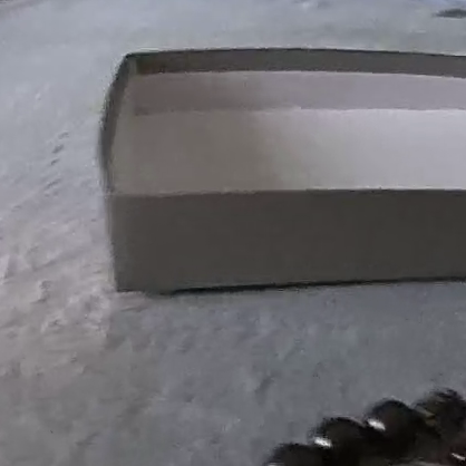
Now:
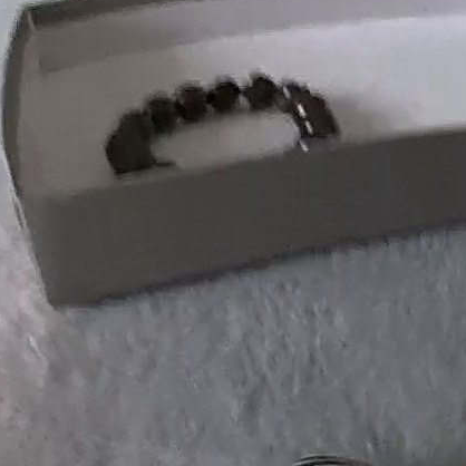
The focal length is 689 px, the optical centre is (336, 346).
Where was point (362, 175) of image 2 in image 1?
[385, 221]
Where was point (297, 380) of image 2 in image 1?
[305, 373]
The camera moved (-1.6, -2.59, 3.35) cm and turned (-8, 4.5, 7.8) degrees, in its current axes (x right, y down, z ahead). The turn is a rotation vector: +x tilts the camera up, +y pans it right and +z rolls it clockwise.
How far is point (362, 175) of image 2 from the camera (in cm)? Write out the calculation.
Same point in image 1: (385, 221)
Lens distortion: small
Corrected for the turn = (385, 221) rotated by (8, -4.5, -7.8) degrees = (307, 117)
Shift in y = 117 − 175 = -58 px
Pixels from centre = 117 − 346 = -229 px
Depth = (focal length × move down − pixels from centre × move ahead) / shift = (689 × (-2.59) − (-229) × 3.35) / (-58) = (-1784.51 − (-767.15)) / (-58) = -1017.36 / (-58) = 17.5 cm
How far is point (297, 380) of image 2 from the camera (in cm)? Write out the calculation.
Same point in image 1: (305, 373)
Lens distortion: small
Corrected for the turn = (305, 373) rotated by (8, -4.5, -7.8) degrees = (248, 284)
Shift in y = 284 − 380 = -96 px
Pixels from centre = 284 − 346 = -62 px
Depth = (focal length × move down − pixels from centre × move ahead) / shift = (689 × (-2.59) − (-62) × 3.35) / (-96) = (-1784.51 − (-207.7)) / (-96) = -1576.81 / (-96) = 16.4 cm
